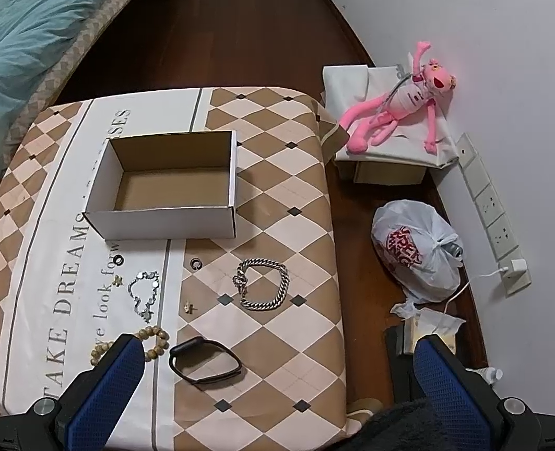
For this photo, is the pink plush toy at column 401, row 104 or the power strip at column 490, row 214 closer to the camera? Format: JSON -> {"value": "power strip"}
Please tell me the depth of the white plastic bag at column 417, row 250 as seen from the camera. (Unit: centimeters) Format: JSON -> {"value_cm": 69.7}
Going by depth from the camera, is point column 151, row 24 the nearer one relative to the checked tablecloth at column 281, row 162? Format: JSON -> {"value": false}
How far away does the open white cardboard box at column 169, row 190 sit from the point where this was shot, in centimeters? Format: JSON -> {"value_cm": 42.3}
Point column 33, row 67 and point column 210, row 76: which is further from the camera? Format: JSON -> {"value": "point column 210, row 76"}
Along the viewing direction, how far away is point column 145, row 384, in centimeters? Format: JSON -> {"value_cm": 29.8}
